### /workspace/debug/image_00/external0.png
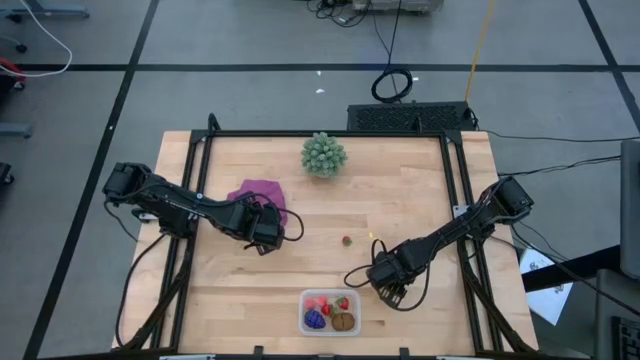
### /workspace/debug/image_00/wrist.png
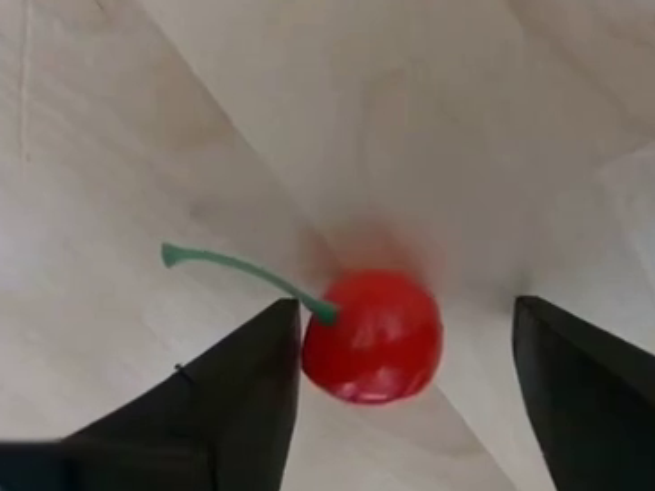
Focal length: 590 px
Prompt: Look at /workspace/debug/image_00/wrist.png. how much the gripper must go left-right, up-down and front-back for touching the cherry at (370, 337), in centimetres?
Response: Left: 0.7 centimeters, down: 0.1 centimeters, back: 0.3 centimeters.

